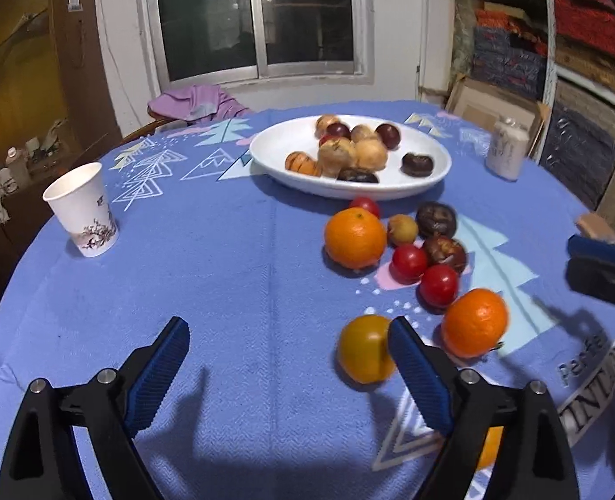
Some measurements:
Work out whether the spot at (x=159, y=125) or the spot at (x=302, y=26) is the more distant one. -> The spot at (x=302, y=26)
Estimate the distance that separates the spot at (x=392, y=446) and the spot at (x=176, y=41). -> 166.3cm
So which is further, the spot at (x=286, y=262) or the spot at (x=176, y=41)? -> The spot at (x=176, y=41)
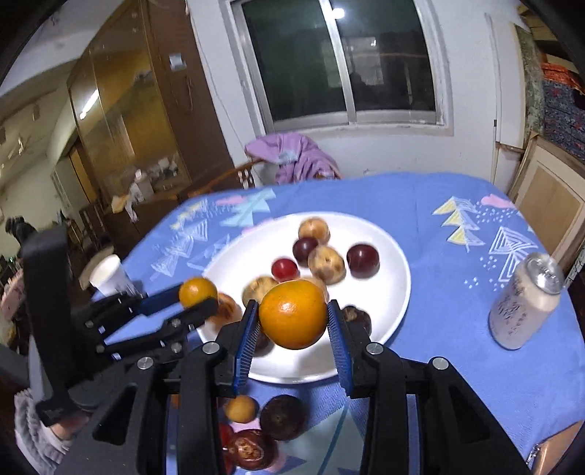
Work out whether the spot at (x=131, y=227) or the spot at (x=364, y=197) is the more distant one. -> The spot at (x=131, y=227)
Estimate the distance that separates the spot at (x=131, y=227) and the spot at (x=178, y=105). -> 87.6cm
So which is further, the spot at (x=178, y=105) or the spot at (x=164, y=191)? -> The spot at (x=164, y=191)
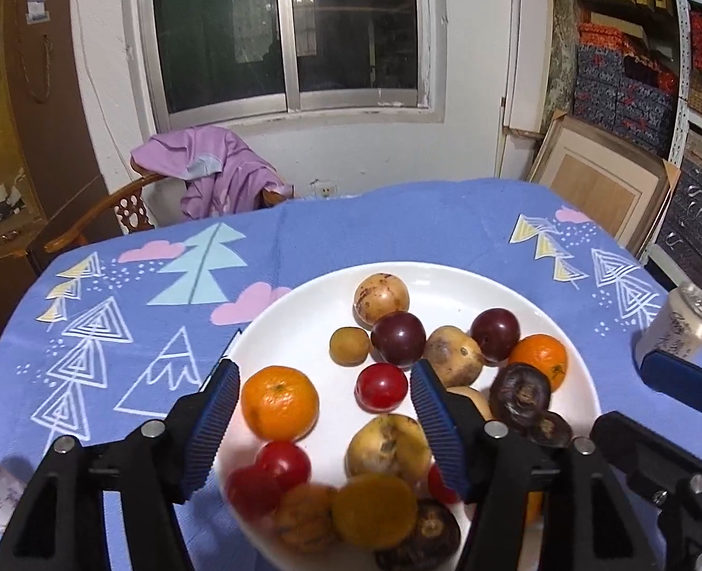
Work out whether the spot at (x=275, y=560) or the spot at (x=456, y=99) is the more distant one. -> The spot at (x=456, y=99)
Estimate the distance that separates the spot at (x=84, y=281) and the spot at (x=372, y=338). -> 36.6cm
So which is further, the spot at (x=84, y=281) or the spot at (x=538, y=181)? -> The spot at (x=538, y=181)
